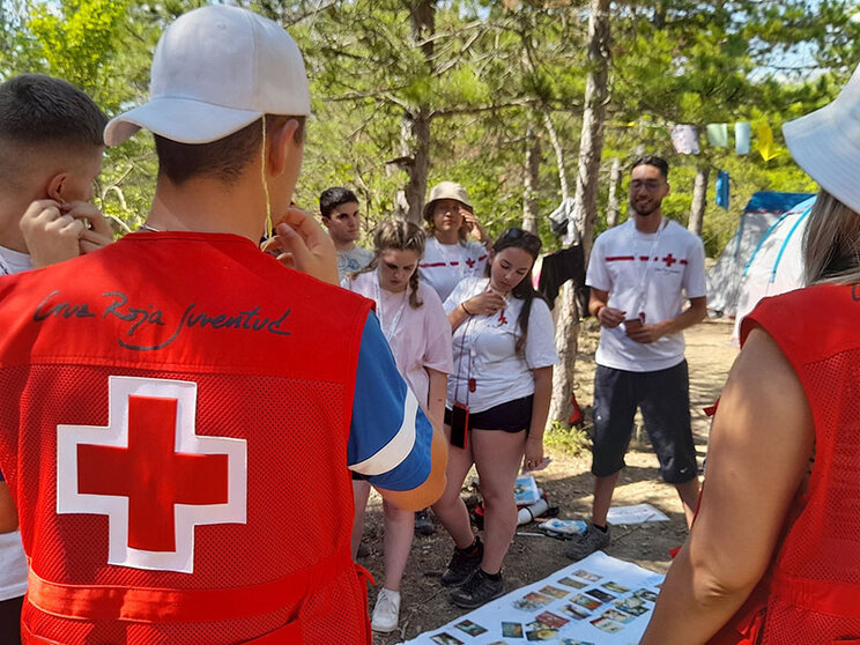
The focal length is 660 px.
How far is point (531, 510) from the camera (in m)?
4.477
